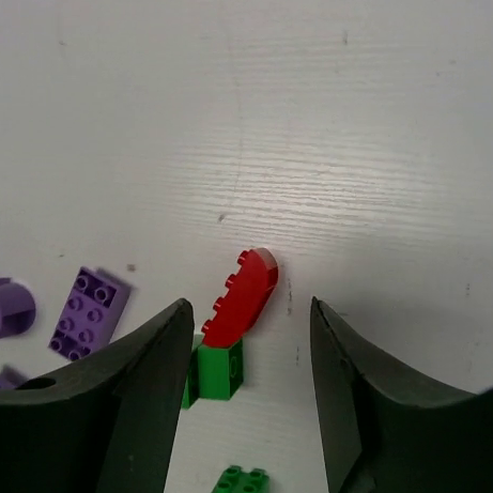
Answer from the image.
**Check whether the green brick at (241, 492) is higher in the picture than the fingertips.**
no

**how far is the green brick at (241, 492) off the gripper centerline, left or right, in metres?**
left: 0.011 metres

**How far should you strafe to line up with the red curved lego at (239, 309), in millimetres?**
left: 11 millimetres

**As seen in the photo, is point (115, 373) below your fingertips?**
yes

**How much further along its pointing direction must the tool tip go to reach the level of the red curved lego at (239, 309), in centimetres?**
5.1 centimetres

